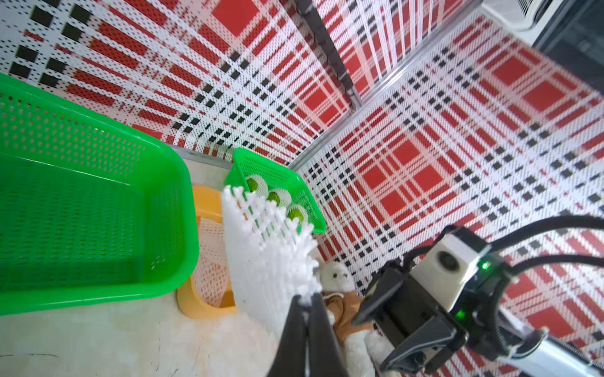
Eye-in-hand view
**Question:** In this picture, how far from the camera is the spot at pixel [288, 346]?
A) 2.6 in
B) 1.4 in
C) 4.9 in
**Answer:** A

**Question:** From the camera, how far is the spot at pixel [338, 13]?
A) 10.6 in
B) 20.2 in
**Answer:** B

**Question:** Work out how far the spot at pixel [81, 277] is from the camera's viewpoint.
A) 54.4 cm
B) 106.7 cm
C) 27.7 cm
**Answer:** C

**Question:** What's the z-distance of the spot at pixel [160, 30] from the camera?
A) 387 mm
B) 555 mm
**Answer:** A

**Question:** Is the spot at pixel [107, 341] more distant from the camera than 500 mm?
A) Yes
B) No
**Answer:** B

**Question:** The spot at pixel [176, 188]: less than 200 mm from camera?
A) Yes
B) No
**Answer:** B

